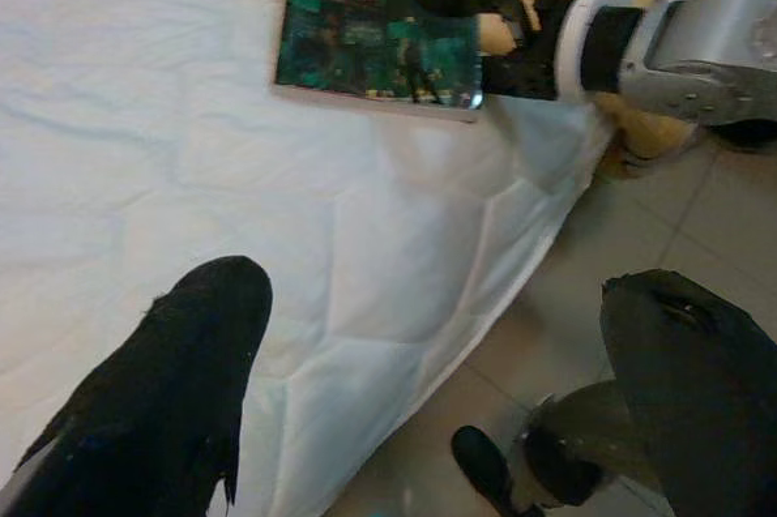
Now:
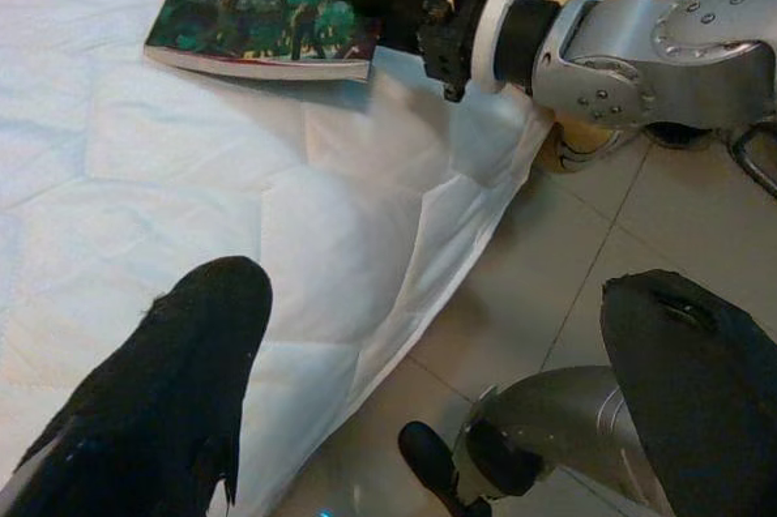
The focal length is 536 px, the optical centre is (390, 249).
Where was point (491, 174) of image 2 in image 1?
[554, 180]
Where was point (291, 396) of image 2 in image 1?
[360, 391]
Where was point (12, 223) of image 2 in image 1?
[115, 224]
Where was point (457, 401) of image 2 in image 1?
[514, 408]
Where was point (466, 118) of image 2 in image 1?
[529, 123]
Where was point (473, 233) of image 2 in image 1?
[534, 238]
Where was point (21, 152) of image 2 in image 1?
[122, 159]
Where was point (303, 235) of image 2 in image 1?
[373, 238]
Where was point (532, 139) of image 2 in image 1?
[595, 144]
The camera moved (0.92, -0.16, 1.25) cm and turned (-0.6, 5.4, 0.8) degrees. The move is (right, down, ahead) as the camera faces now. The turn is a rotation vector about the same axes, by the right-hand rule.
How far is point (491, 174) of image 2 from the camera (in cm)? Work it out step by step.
Same point in image 1: (554, 180)
Lens distortion: small
Corrected for the turn = (554, 180) rotated by (0.6, -5.4, -0.8) degrees = (499, 174)
Disparity in x = 499 − 491 = 8 px, too small to triangulate
Depth by eye ≈ 43.8 cm
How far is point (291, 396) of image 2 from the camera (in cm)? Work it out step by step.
Same point in image 1: (360, 391)
Lens distortion: small
Corrected for the turn = (360, 391) rotated by (0.6, -5.4, -0.8) degrees = (311, 387)
Disparity in x = 311 − 291 = 20 px
Pixels from centre = 311 − 390 = -79 px
Depth = (focal length × move right − pixels from centre × move ahead) / disparity = (536 × 0.92 − (-79) × 1.25) / 20 = (493.12 − (-98.75)) / 20 = 591.87 / 20 = 29.6 cm
